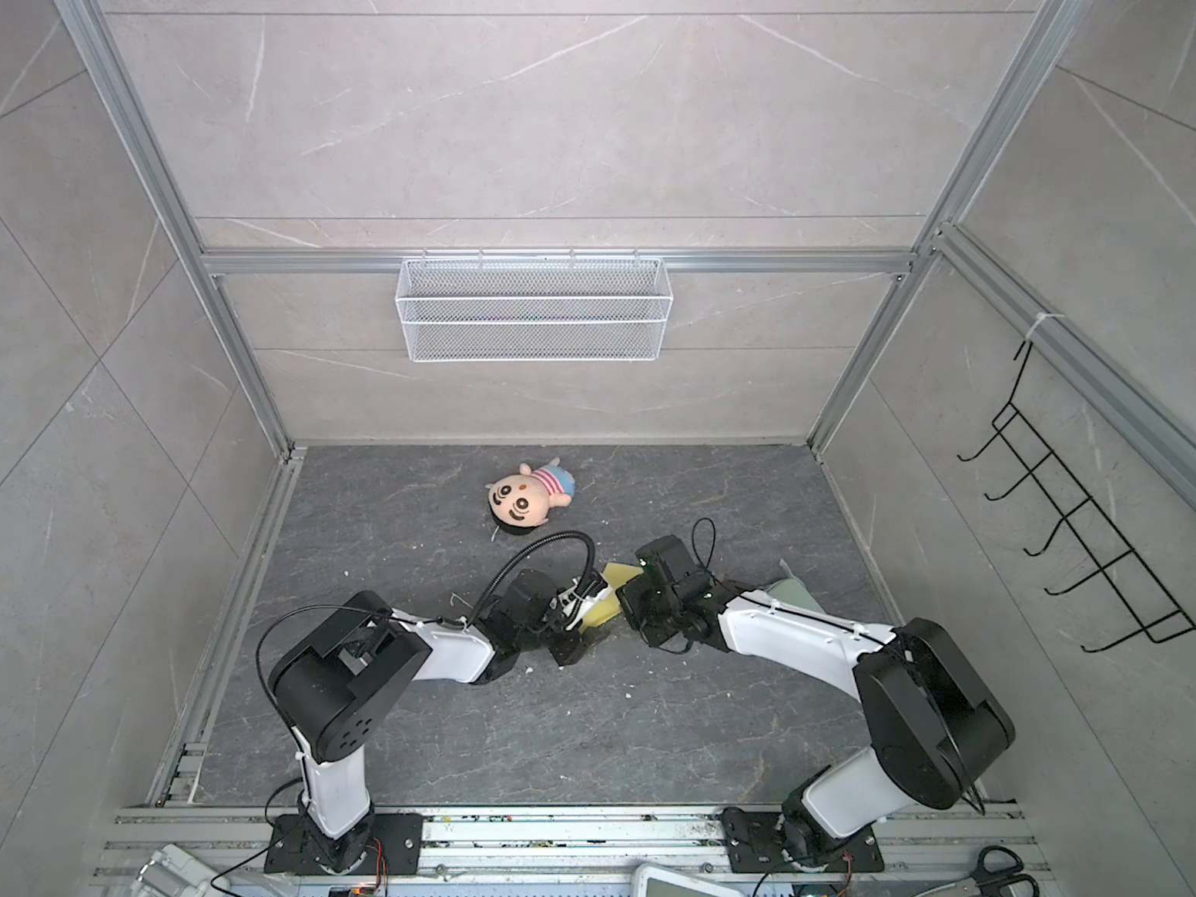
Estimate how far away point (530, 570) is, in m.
0.763
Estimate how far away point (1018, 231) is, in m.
0.798
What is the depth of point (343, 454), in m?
1.217
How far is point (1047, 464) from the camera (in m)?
0.737
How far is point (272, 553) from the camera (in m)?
1.062
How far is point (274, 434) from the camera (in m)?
1.224
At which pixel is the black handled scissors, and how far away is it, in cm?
(997, 869), 73.6 cm
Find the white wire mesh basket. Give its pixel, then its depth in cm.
(440, 320), 95.8 cm
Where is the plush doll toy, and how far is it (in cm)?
(521, 502), 102.0 cm
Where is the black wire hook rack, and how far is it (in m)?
(1155, 614), 0.603 m
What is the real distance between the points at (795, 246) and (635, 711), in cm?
80.5
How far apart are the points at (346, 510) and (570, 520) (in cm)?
44.4
